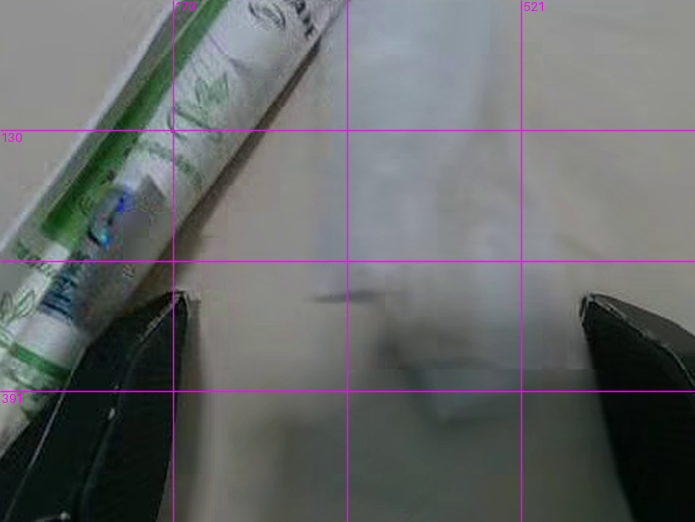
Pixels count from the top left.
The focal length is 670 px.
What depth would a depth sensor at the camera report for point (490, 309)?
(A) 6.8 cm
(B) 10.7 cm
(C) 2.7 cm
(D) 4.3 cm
(B) 10.7 cm

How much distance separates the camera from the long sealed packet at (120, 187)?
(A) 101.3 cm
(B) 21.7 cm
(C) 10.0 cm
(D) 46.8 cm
(C) 10.0 cm

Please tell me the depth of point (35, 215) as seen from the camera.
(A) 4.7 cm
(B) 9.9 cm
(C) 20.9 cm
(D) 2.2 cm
(B) 9.9 cm

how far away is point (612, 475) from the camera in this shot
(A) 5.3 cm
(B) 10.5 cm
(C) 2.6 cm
(B) 10.5 cm

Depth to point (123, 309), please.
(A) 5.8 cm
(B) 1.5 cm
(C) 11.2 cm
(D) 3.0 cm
(C) 11.2 cm

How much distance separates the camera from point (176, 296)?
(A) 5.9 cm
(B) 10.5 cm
(B) 10.5 cm

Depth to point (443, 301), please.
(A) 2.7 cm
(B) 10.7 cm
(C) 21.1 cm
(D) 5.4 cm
(B) 10.7 cm

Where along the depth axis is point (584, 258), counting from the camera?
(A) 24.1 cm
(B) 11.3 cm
(B) 11.3 cm

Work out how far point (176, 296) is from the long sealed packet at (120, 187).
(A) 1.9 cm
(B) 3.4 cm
(A) 1.9 cm

